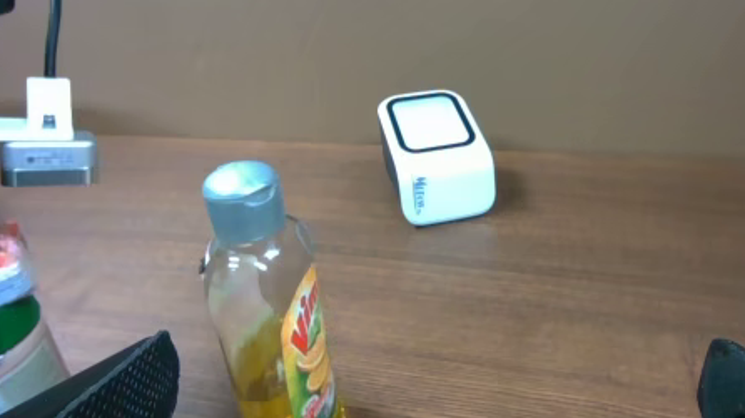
If the image were rotated 180 degrees, which side of the white barcode scanner would the bottle located at (261, 276) be on, right or left? Right.
If the robot must leave behind whichever item appears nearer the top of the photo, which of the bottle located at (261, 276) or the white barcode scanner does it take? The bottle.
Suppose I flip the picture like a mirror. Where does the bottle located at (261, 276) land relative to the white barcode scanner: left or right? Right.
